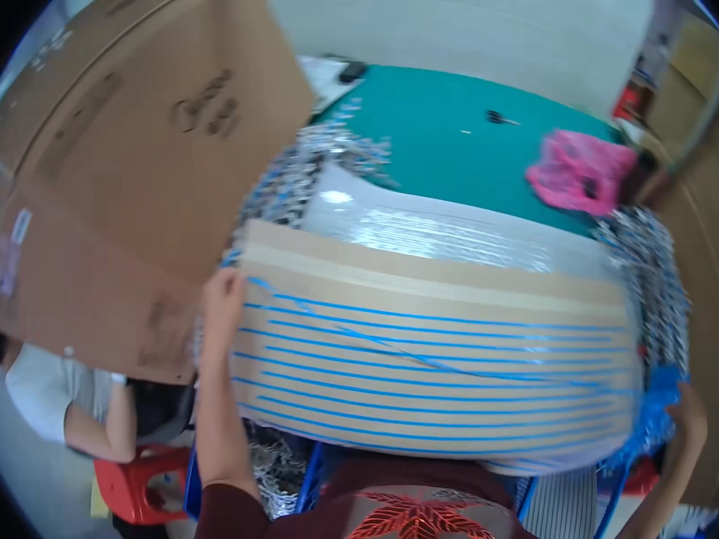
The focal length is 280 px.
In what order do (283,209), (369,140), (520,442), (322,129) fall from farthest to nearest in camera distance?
(369,140), (322,129), (283,209), (520,442)

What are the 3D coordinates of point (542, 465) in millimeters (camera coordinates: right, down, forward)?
(340, 369, 333)

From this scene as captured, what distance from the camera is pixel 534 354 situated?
0.386m

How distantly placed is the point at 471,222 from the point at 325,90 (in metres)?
0.671

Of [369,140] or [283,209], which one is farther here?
[369,140]

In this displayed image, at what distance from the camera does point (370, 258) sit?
20.65 inches

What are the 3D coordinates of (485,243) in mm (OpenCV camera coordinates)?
(260, -55, 529)

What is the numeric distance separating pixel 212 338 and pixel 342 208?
0.356 metres

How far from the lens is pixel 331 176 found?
0.569 m

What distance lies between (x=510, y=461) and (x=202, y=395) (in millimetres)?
511

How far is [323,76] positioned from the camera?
853 mm

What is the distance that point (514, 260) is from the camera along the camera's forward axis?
500mm

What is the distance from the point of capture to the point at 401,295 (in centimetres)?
50.5

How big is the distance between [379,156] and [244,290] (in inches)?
17.32

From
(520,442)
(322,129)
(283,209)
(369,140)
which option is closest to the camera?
(520,442)

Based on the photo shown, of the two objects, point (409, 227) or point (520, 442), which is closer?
point (520, 442)

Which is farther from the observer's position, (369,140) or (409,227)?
(369,140)

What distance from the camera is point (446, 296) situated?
1.619 ft

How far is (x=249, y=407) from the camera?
416mm

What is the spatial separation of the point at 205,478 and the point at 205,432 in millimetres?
77

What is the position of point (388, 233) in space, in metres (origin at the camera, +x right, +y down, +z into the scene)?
(0.058, -0.072, 0.546)

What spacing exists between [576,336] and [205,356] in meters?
0.606

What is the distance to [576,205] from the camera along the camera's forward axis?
1.708 feet
